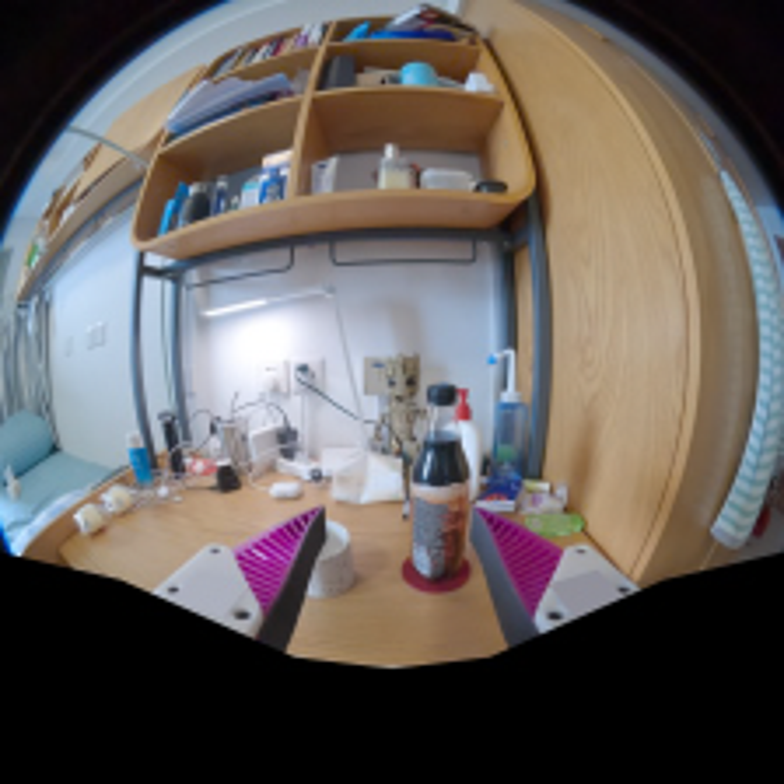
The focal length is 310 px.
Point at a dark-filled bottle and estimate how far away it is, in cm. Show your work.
Pixel: (439, 481)
Opposite edges: (414, 483), (467, 483)
Apparent size = 467 - 414 = 53 px
True size ≈ 5.3 cm
Distance from the camera = focal length * true size / apparent size = 310 * 5.3 / 53 = 31.0 cm
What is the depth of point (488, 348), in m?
0.725
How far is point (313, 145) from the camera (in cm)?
46.3
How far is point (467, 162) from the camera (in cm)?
63.8
